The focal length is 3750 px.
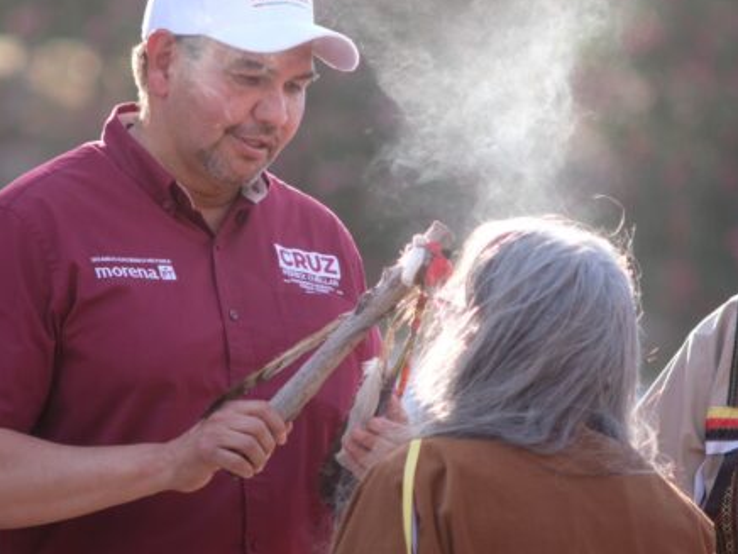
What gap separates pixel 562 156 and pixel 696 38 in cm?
1706

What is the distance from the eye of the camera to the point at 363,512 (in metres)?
5.80

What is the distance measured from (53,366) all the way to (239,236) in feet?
2.35

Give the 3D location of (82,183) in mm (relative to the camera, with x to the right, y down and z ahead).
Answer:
(-542, -176, 7076)

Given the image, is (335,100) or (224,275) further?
(335,100)

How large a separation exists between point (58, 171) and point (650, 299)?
71.1ft

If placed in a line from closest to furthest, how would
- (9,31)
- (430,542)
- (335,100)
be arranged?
(430,542)
(335,100)
(9,31)

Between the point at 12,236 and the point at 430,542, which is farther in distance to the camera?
the point at 12,236

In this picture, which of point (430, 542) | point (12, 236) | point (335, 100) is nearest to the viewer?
point (430, 542)

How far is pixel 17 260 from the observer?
6.72m

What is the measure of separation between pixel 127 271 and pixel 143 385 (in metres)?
0.23

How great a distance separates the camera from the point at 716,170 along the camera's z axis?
27.0 m

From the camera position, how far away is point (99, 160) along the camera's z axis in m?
7.24

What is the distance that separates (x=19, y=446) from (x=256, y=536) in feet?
2.20

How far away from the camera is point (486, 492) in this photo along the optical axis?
572 cm

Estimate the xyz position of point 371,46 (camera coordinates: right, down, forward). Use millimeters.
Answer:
(6, -567, 9235)

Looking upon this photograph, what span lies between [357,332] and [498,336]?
94cm

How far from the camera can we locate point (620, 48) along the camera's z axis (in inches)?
977

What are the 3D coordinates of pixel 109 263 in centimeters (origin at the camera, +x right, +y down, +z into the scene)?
(-48, -2, 690)

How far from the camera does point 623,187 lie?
2585 centimetres

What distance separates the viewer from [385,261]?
17141 millimetres

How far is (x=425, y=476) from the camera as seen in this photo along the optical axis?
573 centimetres

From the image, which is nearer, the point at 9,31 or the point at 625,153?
the point at 625,153
